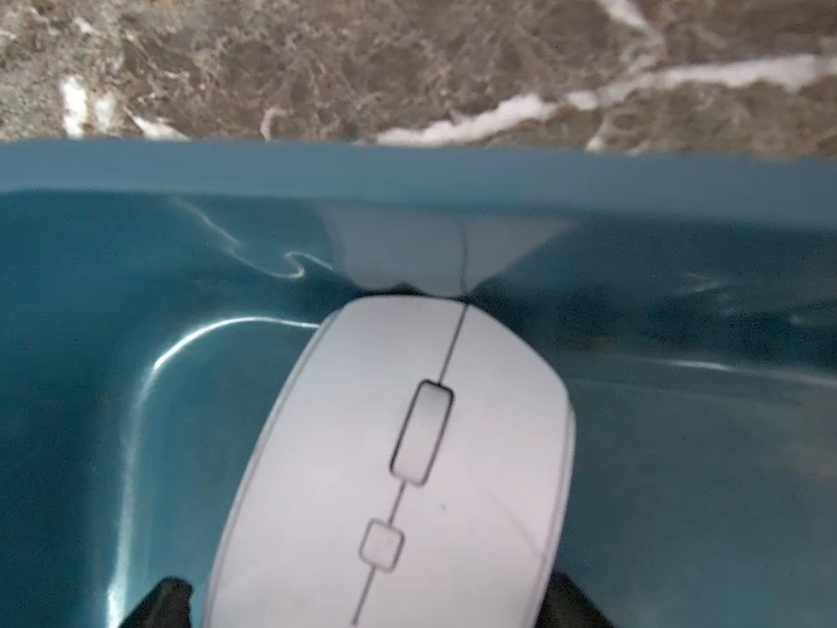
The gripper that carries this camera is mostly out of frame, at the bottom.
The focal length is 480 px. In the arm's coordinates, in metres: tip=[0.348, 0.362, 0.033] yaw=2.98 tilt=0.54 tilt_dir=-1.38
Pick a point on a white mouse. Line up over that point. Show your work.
White mouse: pixel (388, 517)
Where the gripper would land: (359, 605)
Offset right in the image ≈ 0.009 m
Offset up in the image ≈ 0.022 m
Image right, in the arm's axes = (cos(yaw), sin(yaw)) = (cos(2.98), sin(2.98)) = (-0.987, 0.161)
Image up, in the arm's axes = (-sin(yaw), cos(yaw)) = (-0.161, -0.987)
Move = offset right × image right + offset up × image up = 0.009 × (-0.987, 0.161) + 0.022 × (-0.161, -0.987) = (-0.012, -0.020) m
New position = tip + move = (0.348, 0.362) + (-0.012, -0.020) = (0.336, 0.342) m
Distance to move = √((-0.012)² + (-0.020)²) = 0.023 m
Lined up already (within 0.02 m)? 0.023 ≥ 0.02, so no
